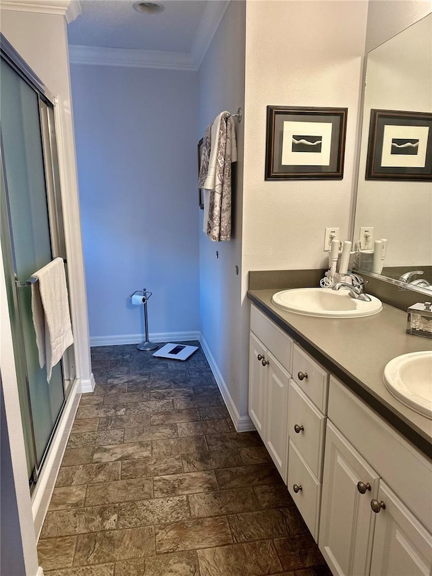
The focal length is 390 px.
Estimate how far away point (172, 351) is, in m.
3.42
